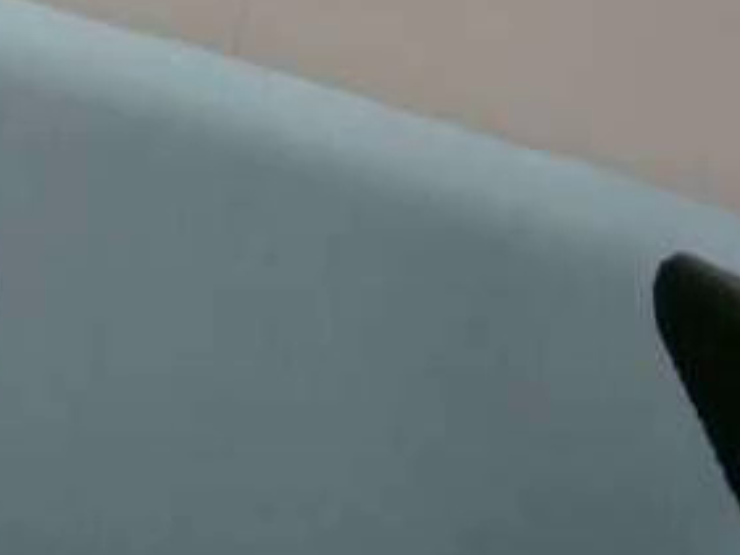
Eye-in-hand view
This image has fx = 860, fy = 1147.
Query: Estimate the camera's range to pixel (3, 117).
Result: ~0.312 metres
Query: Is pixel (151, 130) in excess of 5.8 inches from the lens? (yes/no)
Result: Yes
